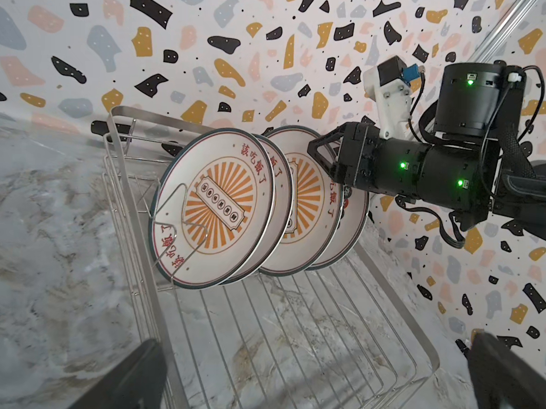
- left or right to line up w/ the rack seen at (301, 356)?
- Left
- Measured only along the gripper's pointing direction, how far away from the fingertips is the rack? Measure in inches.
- 7.7 inches
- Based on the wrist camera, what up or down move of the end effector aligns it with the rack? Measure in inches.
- Down 11.2 inches
